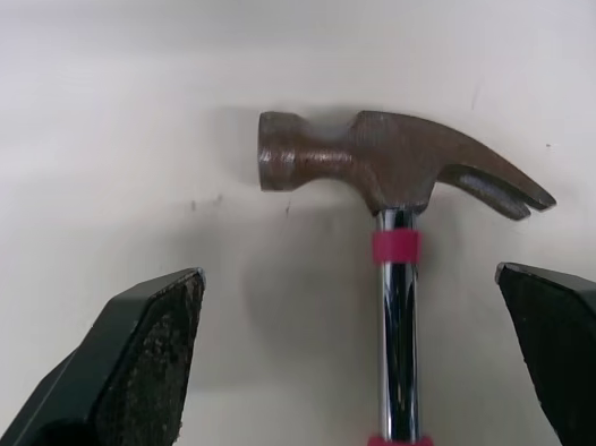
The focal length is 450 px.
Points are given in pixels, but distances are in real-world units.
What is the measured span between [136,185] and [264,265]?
4.2cm

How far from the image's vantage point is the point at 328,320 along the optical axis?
0.113 m

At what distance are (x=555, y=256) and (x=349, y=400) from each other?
0.217ft

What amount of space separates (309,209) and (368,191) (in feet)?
0.061

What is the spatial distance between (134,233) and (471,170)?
90 millimetres

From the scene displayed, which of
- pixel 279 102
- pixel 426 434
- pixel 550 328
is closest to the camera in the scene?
pixel 550 328

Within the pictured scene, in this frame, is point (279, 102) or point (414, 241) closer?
point (414, 241)

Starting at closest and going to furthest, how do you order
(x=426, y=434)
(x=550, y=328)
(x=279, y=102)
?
(x=550, y=328) < (x=426, y=434) < (x=279, y=102)

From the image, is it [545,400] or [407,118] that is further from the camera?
[407,118]

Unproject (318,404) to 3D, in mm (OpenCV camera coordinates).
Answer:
(5, 45, 109)

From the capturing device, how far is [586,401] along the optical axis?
69 mm

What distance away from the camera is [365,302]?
0.374ft

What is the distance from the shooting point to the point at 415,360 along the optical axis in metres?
0.104

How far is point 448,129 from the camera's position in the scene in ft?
0.359

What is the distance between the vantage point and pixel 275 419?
0.107 m

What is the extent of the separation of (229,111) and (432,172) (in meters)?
0.059

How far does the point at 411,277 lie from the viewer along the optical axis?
0.107m

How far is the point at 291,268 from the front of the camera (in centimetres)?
11.7

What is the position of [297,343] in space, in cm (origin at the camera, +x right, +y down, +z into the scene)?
(0.0, 3.1, 11.2)

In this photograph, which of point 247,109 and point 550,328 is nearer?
point 550,328

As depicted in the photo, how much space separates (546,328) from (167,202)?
0.096 meters

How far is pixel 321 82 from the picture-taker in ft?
0.425

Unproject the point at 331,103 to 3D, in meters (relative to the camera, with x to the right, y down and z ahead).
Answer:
(0.010, -0.034, 0.128)
